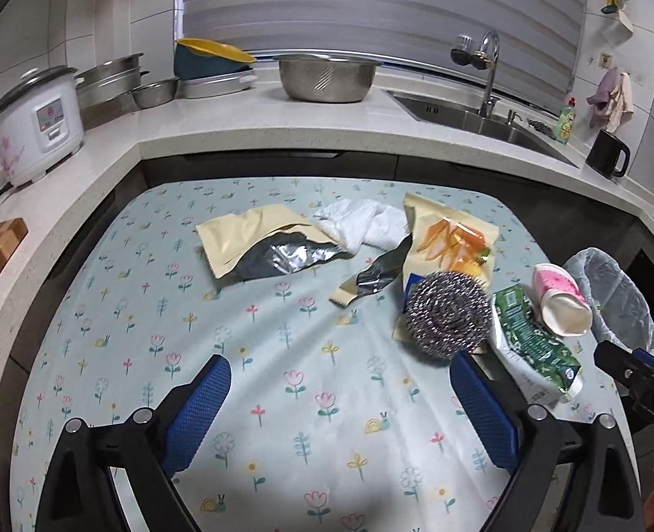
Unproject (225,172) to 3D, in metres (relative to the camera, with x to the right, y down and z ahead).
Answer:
(-0.186, -0.169, 0.476)

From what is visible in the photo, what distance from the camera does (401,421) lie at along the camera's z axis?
18.6 cm

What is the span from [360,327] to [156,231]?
0.299 metres

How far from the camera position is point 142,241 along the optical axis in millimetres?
328

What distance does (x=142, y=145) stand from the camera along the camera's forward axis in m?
0.423

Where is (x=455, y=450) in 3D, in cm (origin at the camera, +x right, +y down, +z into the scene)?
(9.5, 13.8, 16.6)

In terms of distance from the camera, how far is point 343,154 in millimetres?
478

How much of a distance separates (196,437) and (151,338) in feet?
0.632

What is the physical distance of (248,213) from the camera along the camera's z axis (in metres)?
0.303

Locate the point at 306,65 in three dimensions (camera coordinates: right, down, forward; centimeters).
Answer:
(-4.9, -44.0, 51.4)

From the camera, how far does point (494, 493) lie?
0.134 m

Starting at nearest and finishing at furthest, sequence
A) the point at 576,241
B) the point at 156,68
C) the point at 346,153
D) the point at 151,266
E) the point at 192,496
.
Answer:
1. the point at 192,496
2. the point at 151,266
3. the point at 346,153
4. the point at 576,241
5. the point at 156,68

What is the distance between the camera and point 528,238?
368 millimetres

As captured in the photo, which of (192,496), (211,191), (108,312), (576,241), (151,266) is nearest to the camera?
(192,496)

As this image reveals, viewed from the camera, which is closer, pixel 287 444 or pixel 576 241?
pixel 287 444

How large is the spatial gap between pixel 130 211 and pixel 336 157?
36.7 centimetres

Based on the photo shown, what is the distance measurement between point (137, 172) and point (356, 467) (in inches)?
22.85

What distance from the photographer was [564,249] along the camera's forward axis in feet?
2.205

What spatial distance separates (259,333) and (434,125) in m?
0.542

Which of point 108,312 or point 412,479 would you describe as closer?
point 412,479

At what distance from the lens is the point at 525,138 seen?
0.769 meters

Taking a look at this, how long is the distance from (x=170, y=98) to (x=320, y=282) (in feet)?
2.721
